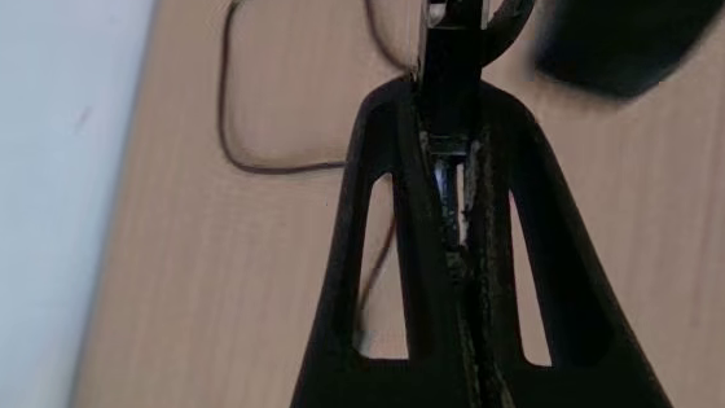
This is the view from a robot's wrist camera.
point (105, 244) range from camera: 0.516 m
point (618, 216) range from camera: 0.352 m
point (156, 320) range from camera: 0.481 m
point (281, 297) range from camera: 0.437 m
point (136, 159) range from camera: 0.510 m
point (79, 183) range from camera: 0.500 m
